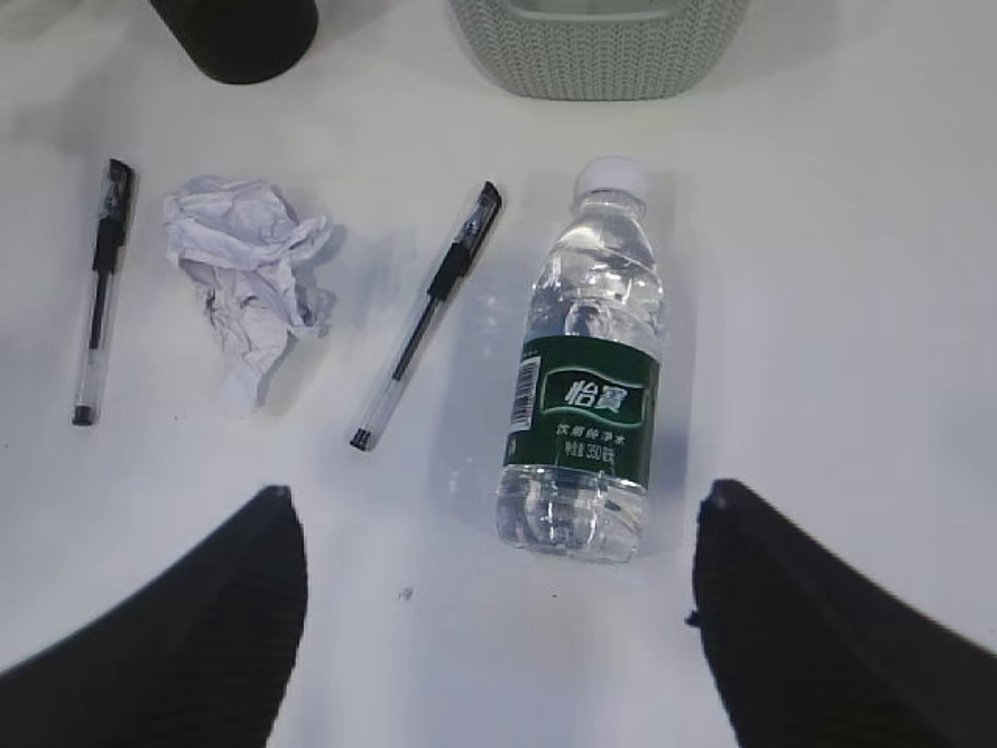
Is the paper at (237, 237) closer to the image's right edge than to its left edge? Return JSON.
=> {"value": "no"}
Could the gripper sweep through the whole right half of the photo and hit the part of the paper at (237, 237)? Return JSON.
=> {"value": "no"}
